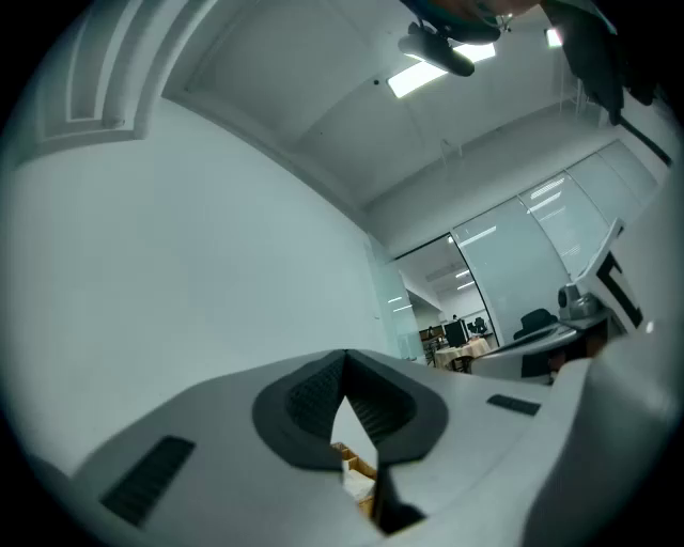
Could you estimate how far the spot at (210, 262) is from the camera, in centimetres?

46.1 cm

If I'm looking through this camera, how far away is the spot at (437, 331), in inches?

174.3 in

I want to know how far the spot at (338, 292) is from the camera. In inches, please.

38.5 in

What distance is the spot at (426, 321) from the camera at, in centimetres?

491.3 cm

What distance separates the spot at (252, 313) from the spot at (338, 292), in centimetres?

54.4 cm

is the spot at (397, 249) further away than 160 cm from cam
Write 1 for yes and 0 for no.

1

